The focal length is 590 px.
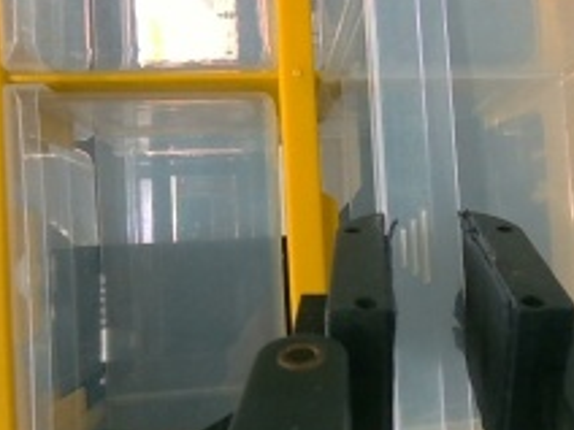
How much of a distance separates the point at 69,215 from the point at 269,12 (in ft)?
0.303

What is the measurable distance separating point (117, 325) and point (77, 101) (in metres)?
0.073

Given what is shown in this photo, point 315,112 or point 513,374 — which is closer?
point 513,374

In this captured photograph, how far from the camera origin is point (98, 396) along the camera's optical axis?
7.84 inches

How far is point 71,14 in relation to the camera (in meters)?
0.202

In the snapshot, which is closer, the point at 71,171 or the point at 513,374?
the point at 513,374

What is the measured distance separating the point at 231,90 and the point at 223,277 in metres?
0.062

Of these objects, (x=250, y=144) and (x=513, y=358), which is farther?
(x=250, y=144)

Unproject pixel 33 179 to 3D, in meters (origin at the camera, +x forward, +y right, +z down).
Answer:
(0.186, -0.073, -0.010)

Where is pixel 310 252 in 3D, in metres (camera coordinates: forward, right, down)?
(0.191, 0.008, 0.012)

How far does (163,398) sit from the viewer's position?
0.653 ft

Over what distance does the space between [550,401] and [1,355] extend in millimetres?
162

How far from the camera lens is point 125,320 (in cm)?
20.1

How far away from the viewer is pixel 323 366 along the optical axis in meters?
0.069

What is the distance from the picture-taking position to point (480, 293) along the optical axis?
83 mm

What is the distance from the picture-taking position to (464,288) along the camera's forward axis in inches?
3.53

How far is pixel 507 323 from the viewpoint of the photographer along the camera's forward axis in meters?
0.072

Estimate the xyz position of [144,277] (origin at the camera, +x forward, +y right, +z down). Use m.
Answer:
(0.203, -0.046, 0.021)

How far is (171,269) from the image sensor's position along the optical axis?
0.203 metres

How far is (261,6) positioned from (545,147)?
0.105 meters

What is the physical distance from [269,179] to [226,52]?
0.045m
